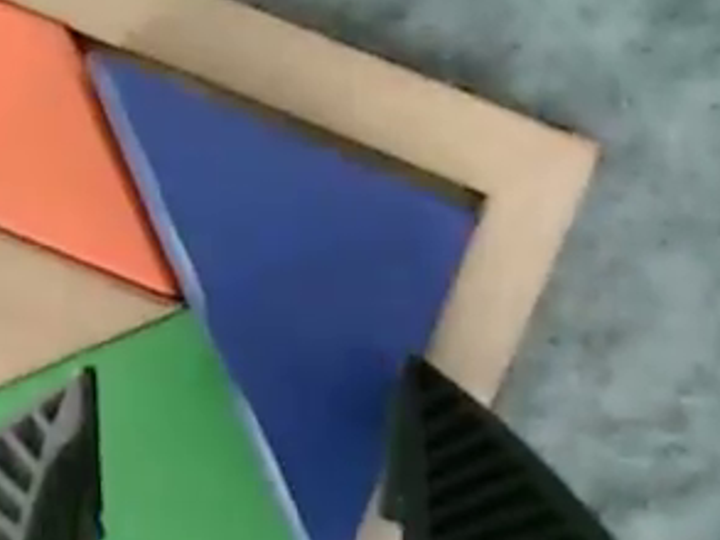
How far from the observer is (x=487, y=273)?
13.7 centimetres

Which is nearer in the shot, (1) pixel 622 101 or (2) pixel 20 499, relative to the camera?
(2) pixel 20 499

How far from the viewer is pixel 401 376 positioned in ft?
0.411

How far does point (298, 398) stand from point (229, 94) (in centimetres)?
3.8

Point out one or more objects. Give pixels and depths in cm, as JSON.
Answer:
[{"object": "square wooden tray", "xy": [527, 229], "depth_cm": 13.6}, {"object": "dark blue triangle", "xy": [293, 293], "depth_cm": 13.3}]

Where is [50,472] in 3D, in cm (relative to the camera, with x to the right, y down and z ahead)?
(-3.0, 2.0, 10.5)

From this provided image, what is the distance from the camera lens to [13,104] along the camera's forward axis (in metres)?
0.132

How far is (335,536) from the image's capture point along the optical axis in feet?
0.451

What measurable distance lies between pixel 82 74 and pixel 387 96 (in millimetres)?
37

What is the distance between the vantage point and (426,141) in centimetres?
13.4

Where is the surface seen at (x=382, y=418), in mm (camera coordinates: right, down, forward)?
(3, 18, 137)

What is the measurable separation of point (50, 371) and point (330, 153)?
4.4 centimetres

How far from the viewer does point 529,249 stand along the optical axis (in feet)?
0.447

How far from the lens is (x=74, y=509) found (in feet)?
0.361

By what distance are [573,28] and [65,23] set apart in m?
0.062

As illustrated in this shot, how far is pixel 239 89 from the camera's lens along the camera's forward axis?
0.438 feet

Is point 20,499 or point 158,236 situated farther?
point 158,236
